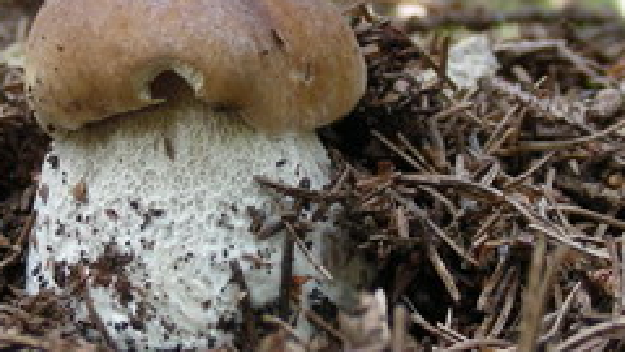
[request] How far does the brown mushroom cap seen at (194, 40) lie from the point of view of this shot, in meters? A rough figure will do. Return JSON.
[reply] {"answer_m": 0.21}
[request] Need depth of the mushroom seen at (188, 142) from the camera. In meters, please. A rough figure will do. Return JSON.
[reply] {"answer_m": 0.23}
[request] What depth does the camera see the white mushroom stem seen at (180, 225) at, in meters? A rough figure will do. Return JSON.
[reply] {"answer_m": 0.23}
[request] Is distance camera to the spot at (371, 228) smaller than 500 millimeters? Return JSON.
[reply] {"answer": true}
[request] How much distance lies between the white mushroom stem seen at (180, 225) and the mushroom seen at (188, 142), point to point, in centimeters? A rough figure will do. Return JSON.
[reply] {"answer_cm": 2}
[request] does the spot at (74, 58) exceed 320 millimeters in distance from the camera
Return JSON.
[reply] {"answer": false}
